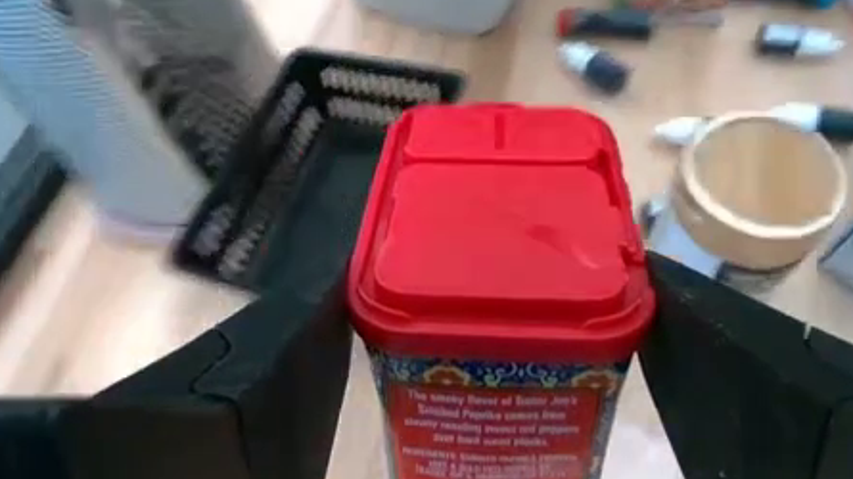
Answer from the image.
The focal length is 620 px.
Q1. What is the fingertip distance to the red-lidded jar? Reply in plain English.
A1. From the fingertips, the distance to the red-lidded jar comes to 0.025 m.

